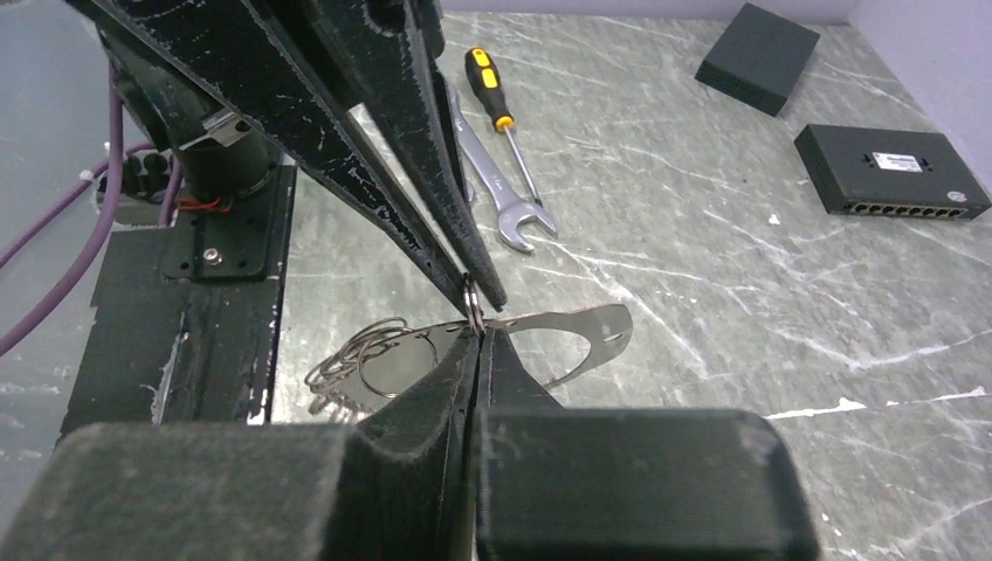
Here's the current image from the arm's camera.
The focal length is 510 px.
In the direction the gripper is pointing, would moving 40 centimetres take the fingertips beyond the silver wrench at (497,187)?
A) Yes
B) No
A) Yes
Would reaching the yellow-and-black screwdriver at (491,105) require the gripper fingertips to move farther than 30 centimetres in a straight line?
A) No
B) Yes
B) Yes
